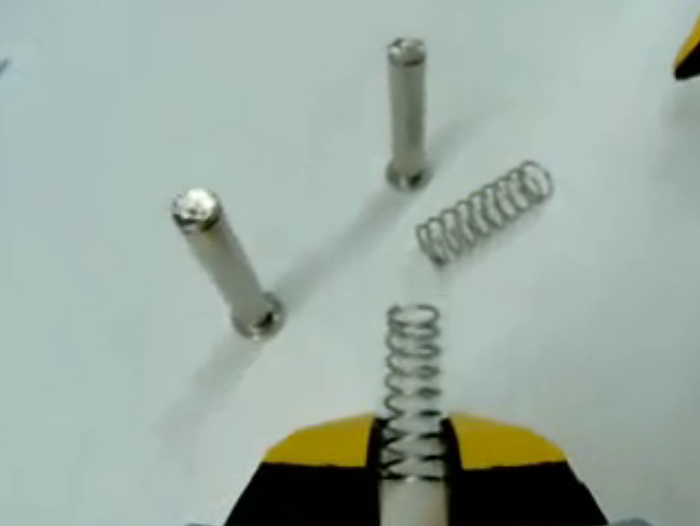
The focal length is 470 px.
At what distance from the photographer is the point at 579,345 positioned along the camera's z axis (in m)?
0.131

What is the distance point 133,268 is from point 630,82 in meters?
0.243

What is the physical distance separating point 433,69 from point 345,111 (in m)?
0.051

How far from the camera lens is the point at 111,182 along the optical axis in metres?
0.189

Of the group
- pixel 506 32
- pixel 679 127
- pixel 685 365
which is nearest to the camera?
pixel 685 365

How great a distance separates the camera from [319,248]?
0.161 meters

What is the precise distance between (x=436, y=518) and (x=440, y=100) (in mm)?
165

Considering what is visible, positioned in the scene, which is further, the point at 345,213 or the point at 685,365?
the point at 345,213

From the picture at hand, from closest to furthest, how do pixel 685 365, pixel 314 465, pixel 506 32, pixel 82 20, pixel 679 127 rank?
pixel 314 465 → pixel 685 365 → pixel 679 127 → pixel 506 32 → pixel 82 20

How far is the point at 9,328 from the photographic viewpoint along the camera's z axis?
15.4 cm

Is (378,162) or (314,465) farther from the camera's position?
(378,162)

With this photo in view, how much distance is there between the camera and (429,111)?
0.631 ft

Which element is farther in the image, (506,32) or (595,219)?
(506,32)

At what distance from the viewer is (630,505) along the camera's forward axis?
0.338ft

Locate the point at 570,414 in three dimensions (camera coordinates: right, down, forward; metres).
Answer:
(0.062, 0.046, 0.121)

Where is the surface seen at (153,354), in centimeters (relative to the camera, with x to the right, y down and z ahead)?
(-6.5, 3.2, 14.5)

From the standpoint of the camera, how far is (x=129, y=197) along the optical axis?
7.21 inches

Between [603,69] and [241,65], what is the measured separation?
191mm

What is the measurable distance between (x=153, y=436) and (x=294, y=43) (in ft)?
0.663

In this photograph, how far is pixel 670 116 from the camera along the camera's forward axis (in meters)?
0.179

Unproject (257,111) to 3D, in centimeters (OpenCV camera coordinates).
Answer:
(-4.3, -6.8, 20.3)

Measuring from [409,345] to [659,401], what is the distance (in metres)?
0.081

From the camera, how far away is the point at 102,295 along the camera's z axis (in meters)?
0.159
